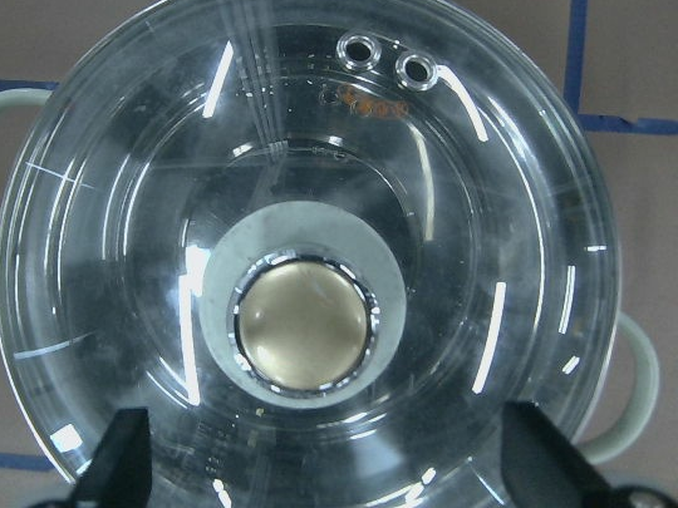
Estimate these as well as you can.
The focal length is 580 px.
| finger-to-lid gap | 5.9 cm |
